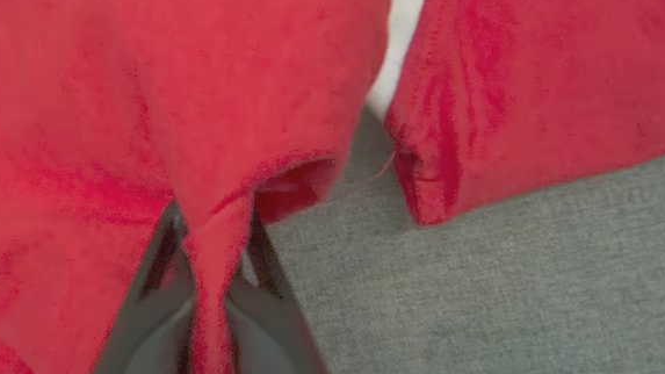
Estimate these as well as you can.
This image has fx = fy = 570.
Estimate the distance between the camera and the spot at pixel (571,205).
0.174 m

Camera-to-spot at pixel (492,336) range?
0.167 m

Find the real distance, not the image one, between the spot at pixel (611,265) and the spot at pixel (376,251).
0.059 m

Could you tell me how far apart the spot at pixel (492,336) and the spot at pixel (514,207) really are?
0.035 m

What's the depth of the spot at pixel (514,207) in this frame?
0.174 m

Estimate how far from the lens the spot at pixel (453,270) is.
0.171 m

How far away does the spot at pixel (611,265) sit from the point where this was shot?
0.170 m

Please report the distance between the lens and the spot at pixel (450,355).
0.167 m

